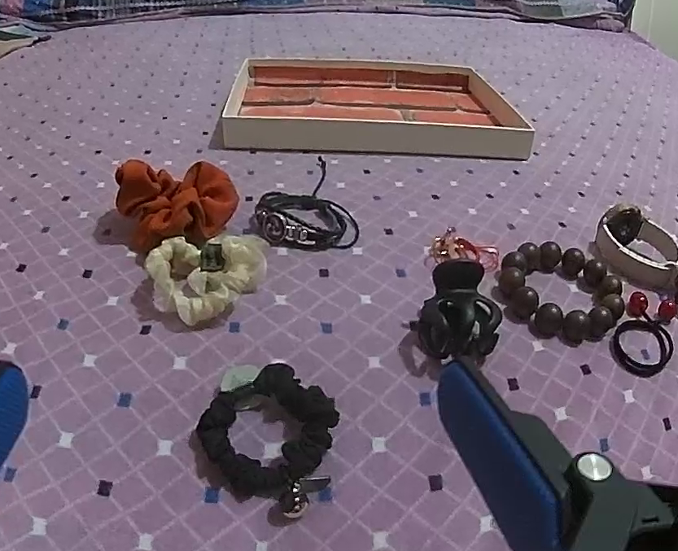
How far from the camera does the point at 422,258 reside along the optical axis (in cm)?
36.2

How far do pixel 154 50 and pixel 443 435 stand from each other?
2.780 feet

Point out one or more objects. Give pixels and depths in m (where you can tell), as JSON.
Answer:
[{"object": "wooden bead bracelet", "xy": [559, 291]}, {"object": "orange scrunchie", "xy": [177, 202], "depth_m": 0.311}, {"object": "black cord bracelet", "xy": [307, 222]}, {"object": "shallow tray", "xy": [376, 145], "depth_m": 0.497}, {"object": "cream scrunchie", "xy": [201, 279], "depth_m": 0.297}, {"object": "black scrunchie", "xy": [268, 439], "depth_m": 0.240}]

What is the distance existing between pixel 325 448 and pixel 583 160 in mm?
471

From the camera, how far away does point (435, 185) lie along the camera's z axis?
45.3cm

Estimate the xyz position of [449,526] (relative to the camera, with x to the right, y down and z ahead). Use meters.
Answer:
(0.057, 0.118, 0.214)

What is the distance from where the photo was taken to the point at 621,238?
38.1 cm

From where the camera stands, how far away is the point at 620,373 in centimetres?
28.0

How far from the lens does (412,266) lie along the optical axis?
0.353 metres

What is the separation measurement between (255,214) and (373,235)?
90 millimetres

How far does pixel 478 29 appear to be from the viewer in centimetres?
111.9

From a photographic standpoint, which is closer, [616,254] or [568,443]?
[568,443]

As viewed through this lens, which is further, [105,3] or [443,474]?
[105,3]

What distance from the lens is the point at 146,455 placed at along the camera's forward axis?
22.3 cm

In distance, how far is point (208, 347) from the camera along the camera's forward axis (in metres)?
0.274

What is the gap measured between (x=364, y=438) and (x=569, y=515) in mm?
184

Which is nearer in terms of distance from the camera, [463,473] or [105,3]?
[463,473]

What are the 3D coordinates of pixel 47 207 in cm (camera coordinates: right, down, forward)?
(-24.6, -5.5, 37.2)
